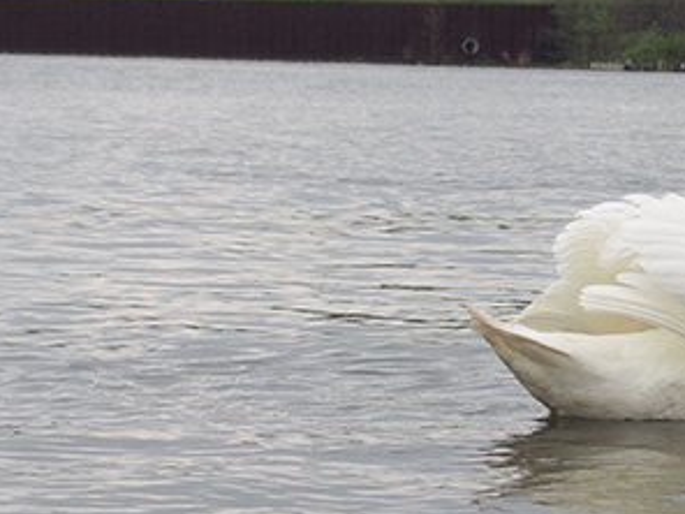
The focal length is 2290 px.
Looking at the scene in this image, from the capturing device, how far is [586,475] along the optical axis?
29.7 feet

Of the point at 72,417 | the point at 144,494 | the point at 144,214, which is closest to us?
the point at 144,494

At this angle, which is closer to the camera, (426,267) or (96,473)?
(96,473)

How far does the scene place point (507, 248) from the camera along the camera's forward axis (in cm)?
1994

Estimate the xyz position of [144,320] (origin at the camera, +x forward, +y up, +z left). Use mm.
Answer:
(13842, -380, 1176)

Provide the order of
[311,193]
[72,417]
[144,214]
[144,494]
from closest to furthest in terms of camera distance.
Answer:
[144,494] → [72,417] → [144,214] → [311,193]

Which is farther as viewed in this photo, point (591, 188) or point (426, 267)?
point (591, 188)

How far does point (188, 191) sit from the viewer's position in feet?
87.5

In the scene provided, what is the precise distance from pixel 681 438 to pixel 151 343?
12.8ft

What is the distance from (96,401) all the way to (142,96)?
6151 centimetres

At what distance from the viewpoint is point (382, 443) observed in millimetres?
9755

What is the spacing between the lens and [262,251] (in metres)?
19.0

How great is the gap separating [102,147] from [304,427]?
27383 mm

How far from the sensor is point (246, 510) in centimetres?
831

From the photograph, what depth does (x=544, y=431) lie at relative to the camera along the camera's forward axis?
10059 millimetres

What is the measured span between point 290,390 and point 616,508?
3077mm

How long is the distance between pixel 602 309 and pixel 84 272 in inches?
308

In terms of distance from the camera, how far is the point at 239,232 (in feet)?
68.5

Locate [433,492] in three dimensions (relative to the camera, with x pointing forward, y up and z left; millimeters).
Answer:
(8704, -892, -346)

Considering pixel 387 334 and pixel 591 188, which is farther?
pixel 591 188

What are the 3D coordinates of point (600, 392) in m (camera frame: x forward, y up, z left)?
(9.80, -0.58, -1.11)

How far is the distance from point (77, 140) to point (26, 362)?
90.9 feet

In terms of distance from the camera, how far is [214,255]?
18371mm
